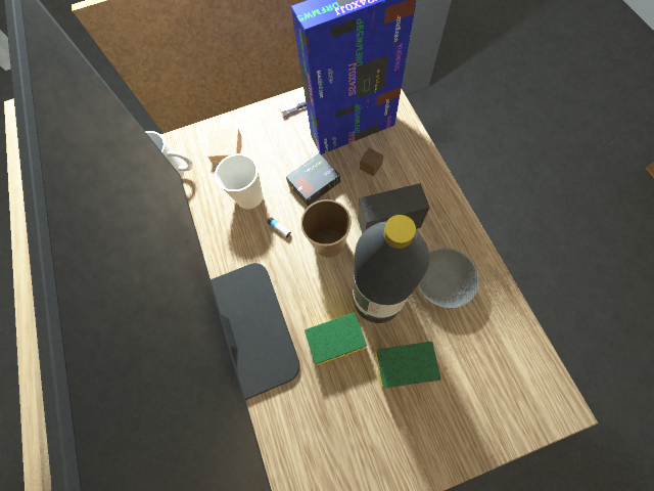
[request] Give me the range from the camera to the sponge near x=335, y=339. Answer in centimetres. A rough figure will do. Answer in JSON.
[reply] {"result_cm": 59}
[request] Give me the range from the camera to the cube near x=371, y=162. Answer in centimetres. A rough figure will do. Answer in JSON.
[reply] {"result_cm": 71}
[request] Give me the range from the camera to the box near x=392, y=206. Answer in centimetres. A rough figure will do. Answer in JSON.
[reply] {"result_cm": 61}
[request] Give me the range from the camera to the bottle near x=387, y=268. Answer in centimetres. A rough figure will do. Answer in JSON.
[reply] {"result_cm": 40}
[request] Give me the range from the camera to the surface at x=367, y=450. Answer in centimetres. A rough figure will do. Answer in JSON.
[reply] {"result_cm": 57}
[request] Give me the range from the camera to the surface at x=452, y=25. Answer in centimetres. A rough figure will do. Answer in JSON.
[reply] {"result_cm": 198}
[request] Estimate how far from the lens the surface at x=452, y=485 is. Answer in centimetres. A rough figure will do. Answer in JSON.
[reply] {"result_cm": 54}
